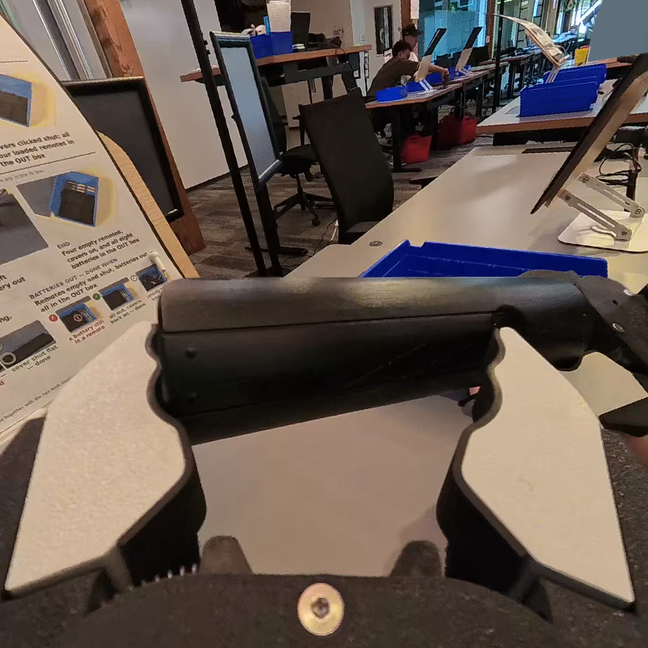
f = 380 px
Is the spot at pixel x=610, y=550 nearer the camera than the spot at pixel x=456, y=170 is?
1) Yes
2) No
1
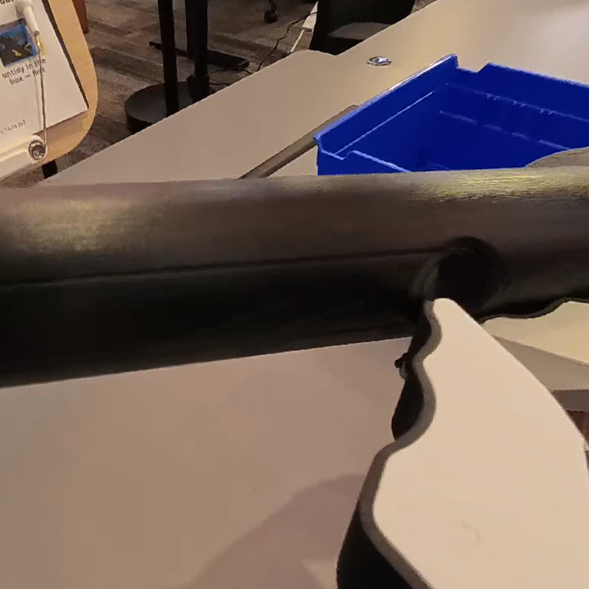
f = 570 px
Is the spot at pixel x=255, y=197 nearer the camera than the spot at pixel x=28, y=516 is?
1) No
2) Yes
2
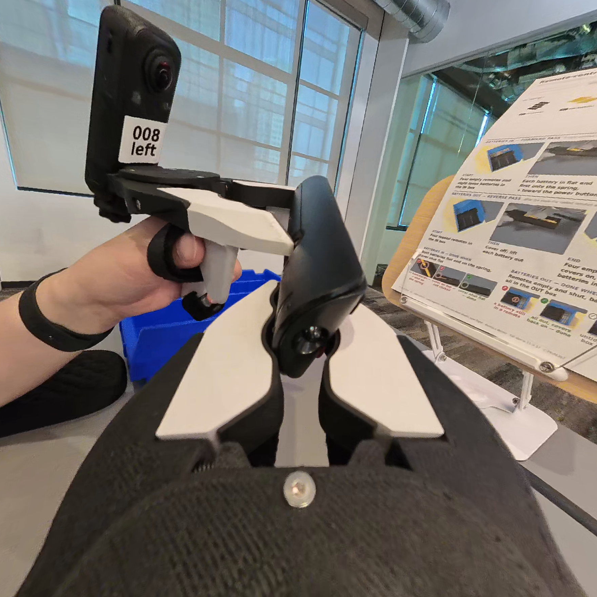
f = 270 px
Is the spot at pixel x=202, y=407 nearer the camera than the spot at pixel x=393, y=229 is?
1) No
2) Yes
2
